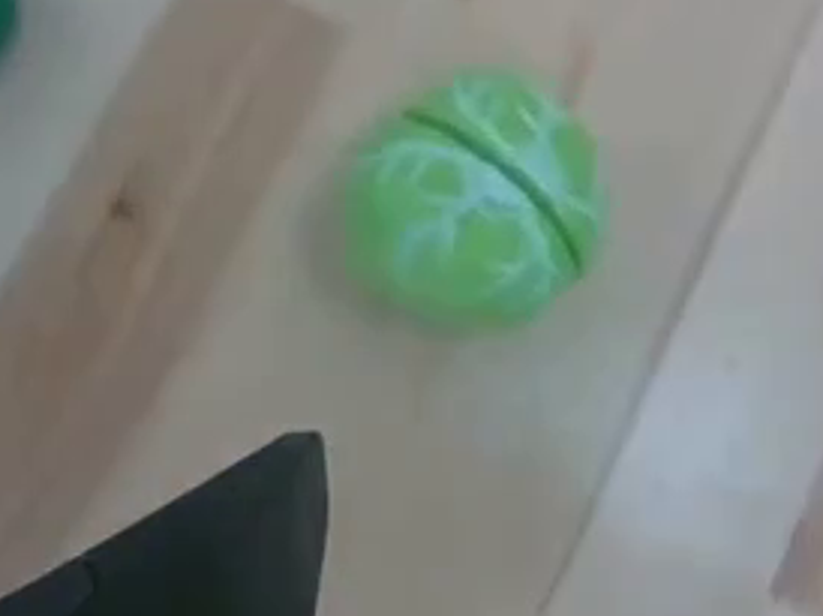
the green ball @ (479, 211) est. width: 48 millimetres
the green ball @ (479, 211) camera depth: 174 millimetres
